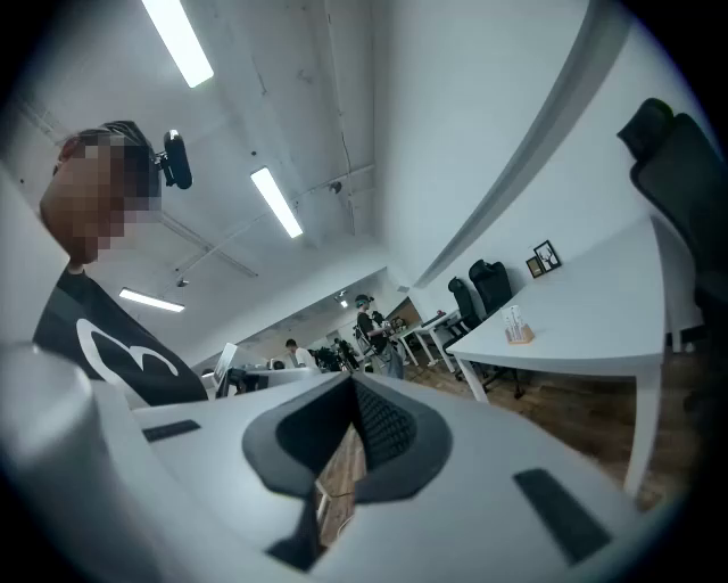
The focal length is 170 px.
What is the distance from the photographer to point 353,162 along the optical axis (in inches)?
73.38

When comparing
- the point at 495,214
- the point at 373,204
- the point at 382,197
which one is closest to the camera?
the point at 495,214

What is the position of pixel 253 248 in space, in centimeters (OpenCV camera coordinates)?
(-186.4, -73.7, 263.5)

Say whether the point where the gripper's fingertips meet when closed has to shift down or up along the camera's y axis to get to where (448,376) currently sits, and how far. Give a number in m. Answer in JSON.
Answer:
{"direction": "down", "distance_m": 1.177}

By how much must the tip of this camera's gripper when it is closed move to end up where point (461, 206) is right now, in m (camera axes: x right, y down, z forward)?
(0.832, -0.758, 1.122)

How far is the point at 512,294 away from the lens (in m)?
1.275

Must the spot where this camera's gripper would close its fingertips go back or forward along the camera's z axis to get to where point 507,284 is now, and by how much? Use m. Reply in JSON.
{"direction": "forward", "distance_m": 1.049}

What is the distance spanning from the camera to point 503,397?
1.072 metres

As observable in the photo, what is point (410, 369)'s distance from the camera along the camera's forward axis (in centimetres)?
332.6

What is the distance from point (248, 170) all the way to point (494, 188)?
2.351 m

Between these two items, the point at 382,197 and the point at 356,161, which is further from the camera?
the point at 382,197

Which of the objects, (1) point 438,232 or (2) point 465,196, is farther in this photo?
(1) point 438,232

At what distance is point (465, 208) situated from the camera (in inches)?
47.18

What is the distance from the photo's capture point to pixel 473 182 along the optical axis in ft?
3.235

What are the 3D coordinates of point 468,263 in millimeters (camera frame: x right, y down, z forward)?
(1150, -304, 1679)

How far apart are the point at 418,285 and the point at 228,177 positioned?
10.524 ft

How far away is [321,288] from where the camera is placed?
10.724 ft

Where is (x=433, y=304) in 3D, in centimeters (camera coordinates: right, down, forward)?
(129.4, 23.1, 294.5)

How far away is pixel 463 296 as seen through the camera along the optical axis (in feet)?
6.042

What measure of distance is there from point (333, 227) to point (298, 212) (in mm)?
877

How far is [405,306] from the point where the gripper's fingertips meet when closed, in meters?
3.957

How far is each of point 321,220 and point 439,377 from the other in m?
3.114

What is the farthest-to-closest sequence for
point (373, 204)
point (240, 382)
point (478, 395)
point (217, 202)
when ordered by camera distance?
1. point (373, 204)
2. point (217, 202)
3. point (478, 395)
4. point (240, 382)

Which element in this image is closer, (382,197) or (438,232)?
(438,232)

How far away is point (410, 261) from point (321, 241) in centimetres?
174.0

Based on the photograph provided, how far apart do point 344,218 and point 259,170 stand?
6.047 feet

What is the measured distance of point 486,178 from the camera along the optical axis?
87.5 centimetres
